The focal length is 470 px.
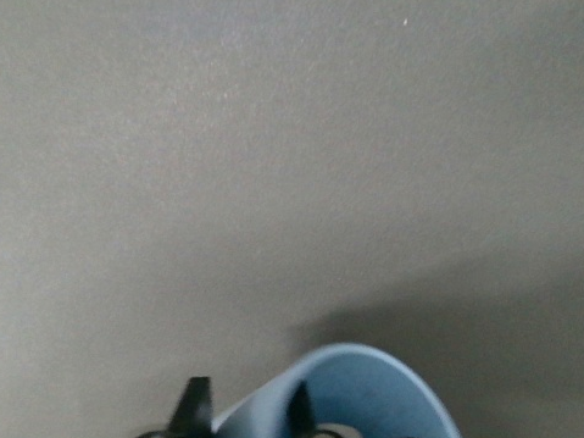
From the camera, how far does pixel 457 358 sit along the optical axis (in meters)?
0.169

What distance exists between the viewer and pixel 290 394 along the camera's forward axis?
0.471ft

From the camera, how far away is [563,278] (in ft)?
0.490

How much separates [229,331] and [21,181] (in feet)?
0.381

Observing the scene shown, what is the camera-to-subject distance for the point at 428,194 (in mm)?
155

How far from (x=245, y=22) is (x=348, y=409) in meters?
0.147

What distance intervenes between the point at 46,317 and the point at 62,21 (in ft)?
0.461

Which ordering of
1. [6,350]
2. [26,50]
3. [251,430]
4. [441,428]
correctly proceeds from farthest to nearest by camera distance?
[6,350] → [26,50] → [441,428] → [251,430]

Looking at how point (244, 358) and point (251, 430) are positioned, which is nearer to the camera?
point (251, 430)

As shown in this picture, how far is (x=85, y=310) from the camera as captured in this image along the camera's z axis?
0.222 meters

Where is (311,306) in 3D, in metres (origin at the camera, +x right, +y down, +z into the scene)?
(0.007, 0.034, 0.182)

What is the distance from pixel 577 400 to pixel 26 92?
0.786 ft

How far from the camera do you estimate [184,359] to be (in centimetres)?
21.1

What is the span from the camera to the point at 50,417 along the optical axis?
0.257 meters

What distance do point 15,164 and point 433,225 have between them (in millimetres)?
180

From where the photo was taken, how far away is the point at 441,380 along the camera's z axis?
0.173m

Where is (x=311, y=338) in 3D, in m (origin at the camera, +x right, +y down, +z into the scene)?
(0.008, 0.048, 0.186)

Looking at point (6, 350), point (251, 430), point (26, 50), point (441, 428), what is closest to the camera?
point (251, 430)

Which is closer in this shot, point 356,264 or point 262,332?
point 356,264

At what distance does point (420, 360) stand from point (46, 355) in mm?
191

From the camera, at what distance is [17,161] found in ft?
0.679

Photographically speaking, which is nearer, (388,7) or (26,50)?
(388,7)

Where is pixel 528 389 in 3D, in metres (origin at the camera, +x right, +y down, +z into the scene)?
(0.083, 0.060, 0.164)
